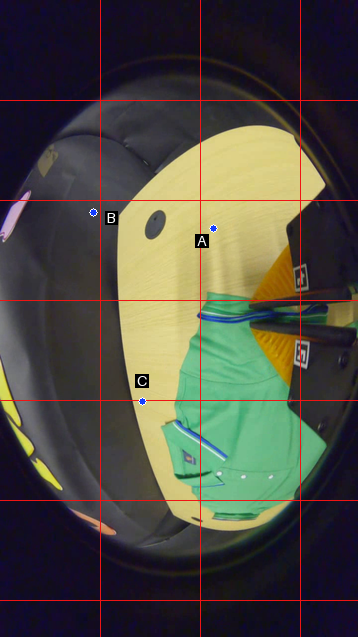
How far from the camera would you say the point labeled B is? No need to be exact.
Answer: approximately 26 centimetres
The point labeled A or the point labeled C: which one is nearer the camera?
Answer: the point labeled A
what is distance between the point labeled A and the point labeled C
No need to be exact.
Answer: approximately 31 centimetres
